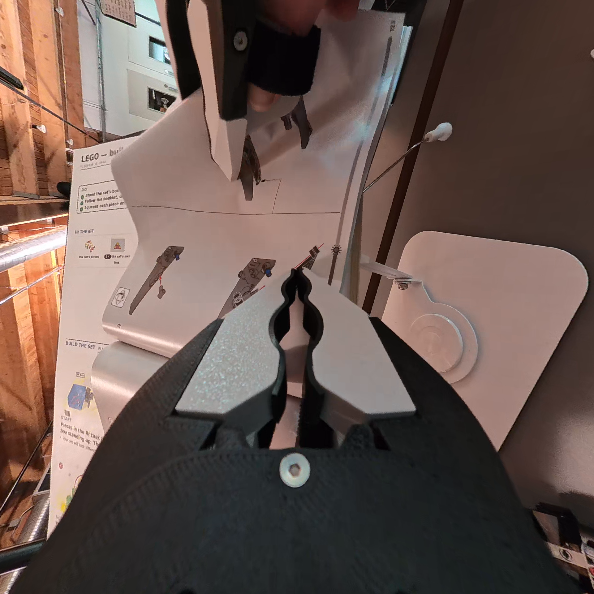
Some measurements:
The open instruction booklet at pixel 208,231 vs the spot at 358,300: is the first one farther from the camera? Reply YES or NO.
NO
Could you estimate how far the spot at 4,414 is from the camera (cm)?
The depth is 381.7cm.
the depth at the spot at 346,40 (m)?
The camera is 0.154m from the spot at 346,40.
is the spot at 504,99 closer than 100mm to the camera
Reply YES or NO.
NO
